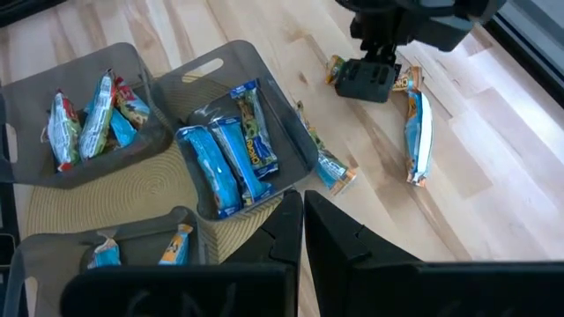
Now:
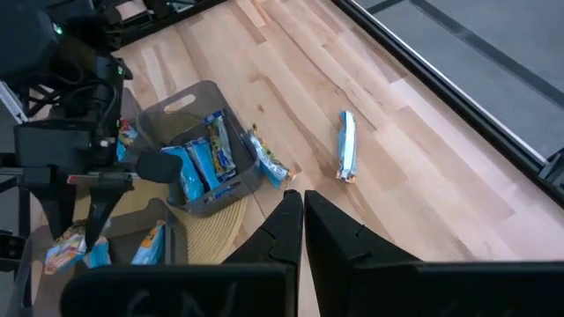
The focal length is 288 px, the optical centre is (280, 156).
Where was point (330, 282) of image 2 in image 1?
on the gripper
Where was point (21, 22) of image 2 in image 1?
moved
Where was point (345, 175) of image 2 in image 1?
[416, 178]
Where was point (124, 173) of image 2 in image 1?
moved
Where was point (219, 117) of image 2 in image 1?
[253, 90]
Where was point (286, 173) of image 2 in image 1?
[344, 171]
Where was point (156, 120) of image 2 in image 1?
[170, 89]
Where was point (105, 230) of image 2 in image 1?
[115, 233]
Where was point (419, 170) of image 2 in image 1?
[506, 174]
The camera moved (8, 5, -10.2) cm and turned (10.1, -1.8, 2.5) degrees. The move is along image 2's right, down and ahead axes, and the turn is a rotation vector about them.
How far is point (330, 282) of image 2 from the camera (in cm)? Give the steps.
Match in image 1: it moves with the camera, so can't triangulate
Depth by eye ≈ 7.4 cm
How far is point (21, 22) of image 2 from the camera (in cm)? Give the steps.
Match in image 1: it moved, so can't triangulate
Depth by eye ≈ 22.1 cm
